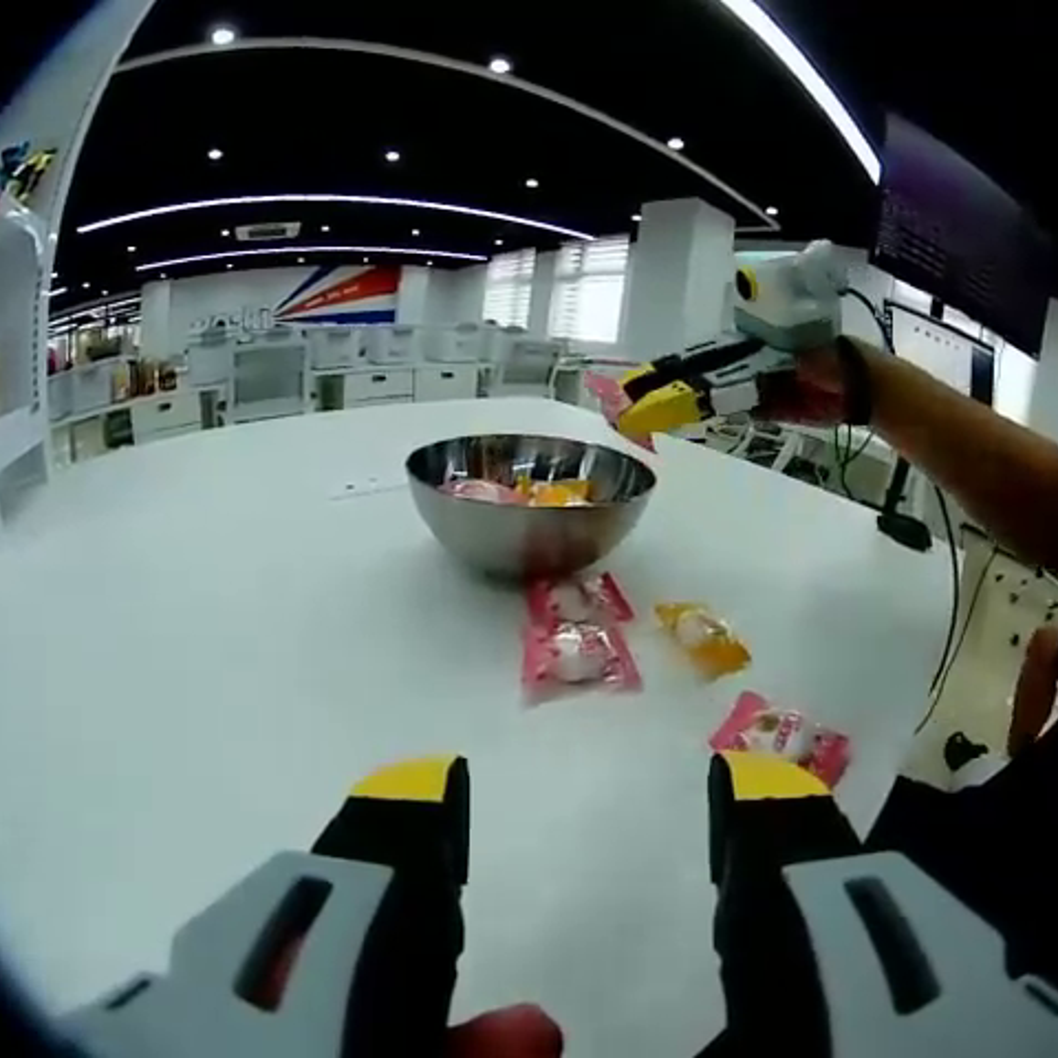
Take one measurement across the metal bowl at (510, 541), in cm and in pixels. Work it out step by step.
Physical size ≈ 16.0 cm
Edge pixels: (417, 505), (644, 505)
Size in the image = 644 - 417 = 227 px
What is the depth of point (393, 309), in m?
6.115
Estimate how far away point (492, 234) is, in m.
5.583
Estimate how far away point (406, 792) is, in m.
0.084
